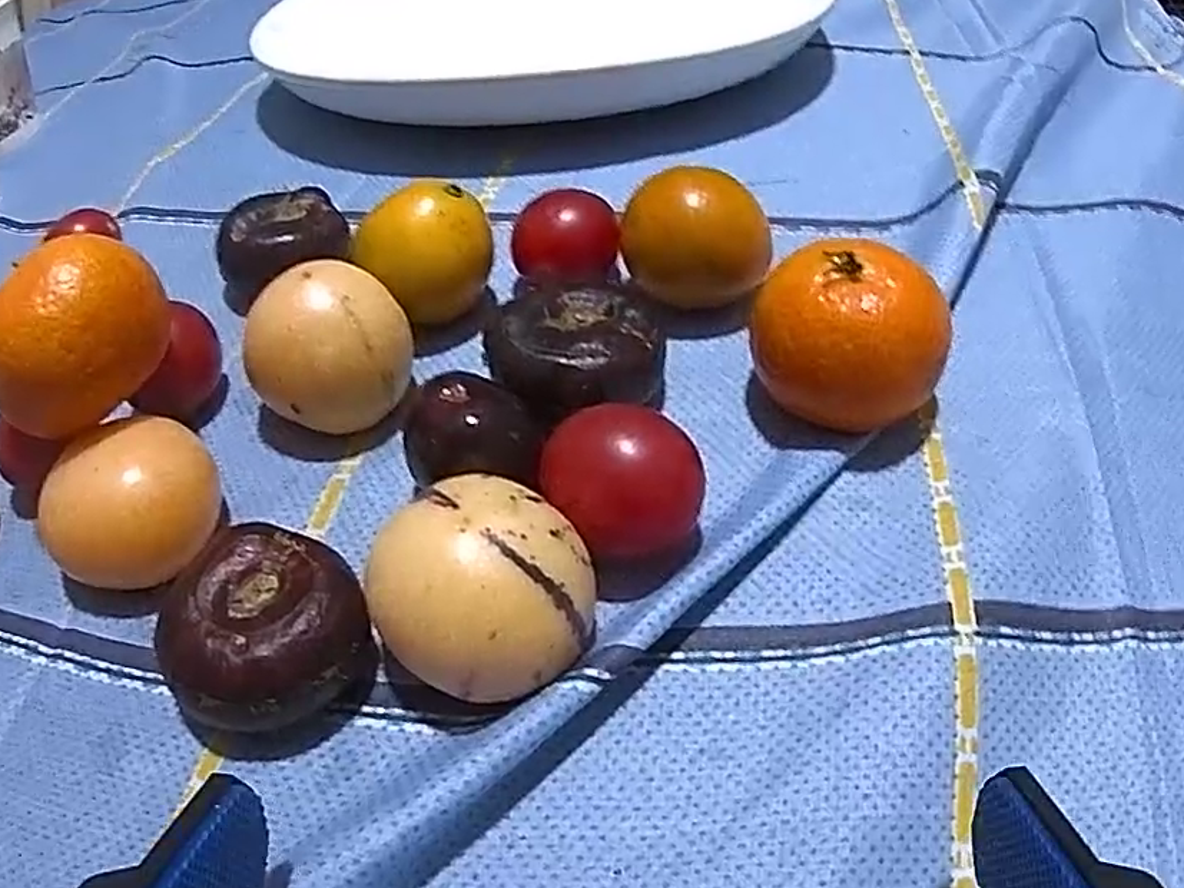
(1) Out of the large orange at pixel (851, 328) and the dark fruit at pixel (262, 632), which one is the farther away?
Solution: large orange
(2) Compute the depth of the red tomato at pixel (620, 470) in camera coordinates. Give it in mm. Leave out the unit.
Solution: 160
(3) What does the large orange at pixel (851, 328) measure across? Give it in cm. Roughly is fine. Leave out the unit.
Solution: 4
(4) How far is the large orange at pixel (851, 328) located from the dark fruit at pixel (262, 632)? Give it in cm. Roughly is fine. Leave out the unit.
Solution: 13
